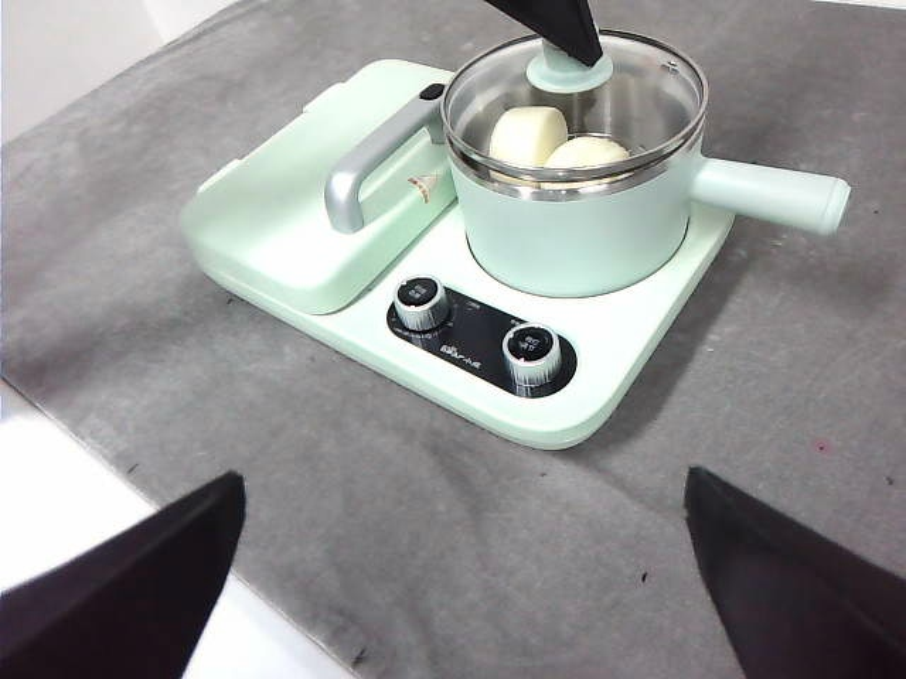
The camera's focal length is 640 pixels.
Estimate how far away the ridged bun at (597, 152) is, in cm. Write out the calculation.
Physical span: about 4.5 cm
Endpoints: (554, 152), (627, 152)
Apparent span = 627 - 554 = 73 px
Distance from the camera = focal length * physical span / apparent span = 640 * 4.5 / 73 = 39.5 cm
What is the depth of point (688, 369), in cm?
42.4
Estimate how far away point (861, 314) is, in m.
0.428
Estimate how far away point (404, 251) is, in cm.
46.1
